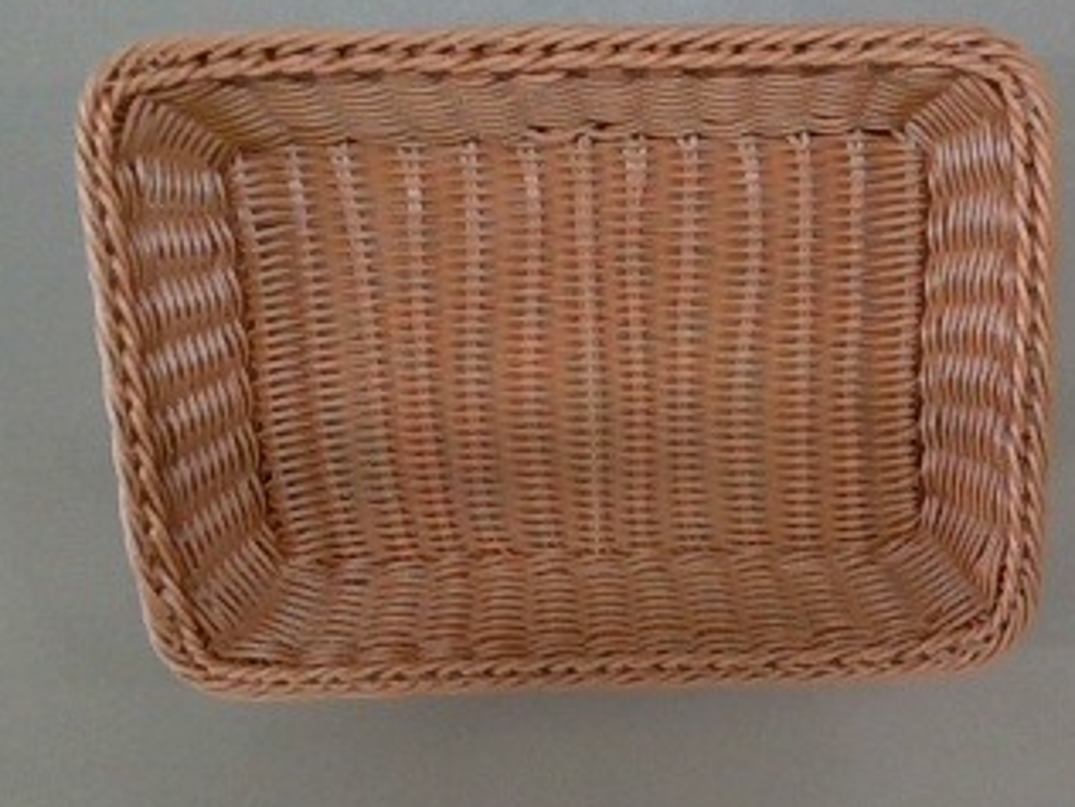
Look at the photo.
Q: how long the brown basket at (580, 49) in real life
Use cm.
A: 34.0 cm.
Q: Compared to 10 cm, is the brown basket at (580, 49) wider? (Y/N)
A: Y.
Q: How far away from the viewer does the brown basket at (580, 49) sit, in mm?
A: 451 mm.
